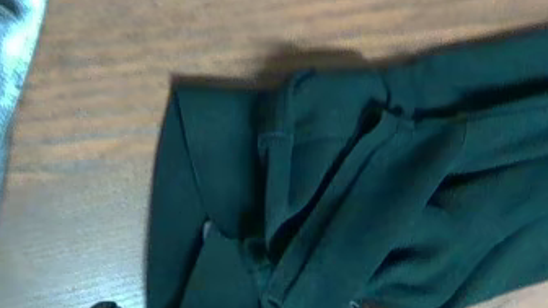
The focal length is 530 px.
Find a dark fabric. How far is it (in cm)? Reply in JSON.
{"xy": [415, 186], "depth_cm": 34.2}
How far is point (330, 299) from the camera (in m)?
0.329
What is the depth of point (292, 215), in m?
0.343
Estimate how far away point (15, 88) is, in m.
0.316
